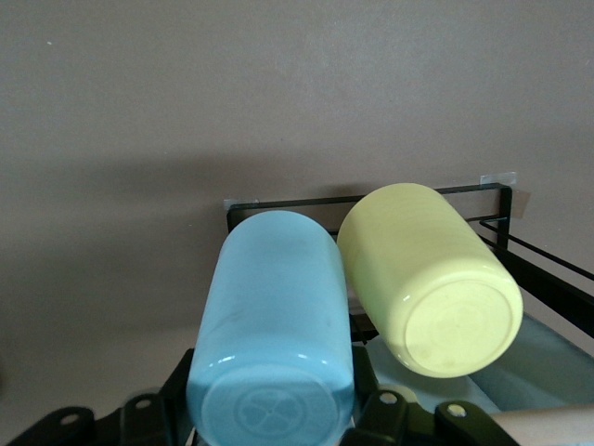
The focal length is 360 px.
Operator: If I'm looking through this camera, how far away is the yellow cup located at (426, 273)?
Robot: 135 mm.
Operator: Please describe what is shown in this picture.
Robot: A light blue cup and a pale yellow cup rest with their bases toward the camera near a black frame against a plain grey wall, with black gripper parts visible along the lower edge.
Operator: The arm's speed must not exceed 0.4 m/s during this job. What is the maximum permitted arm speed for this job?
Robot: The maximum permitted arm speed is 0.4 m/s.
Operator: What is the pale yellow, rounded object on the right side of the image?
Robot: It is a pale yellow cup with its base facing the camera.
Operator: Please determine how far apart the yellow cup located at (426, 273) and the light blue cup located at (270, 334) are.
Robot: 62 mm.
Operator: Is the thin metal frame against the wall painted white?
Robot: No, the thin frame against the wall is black.
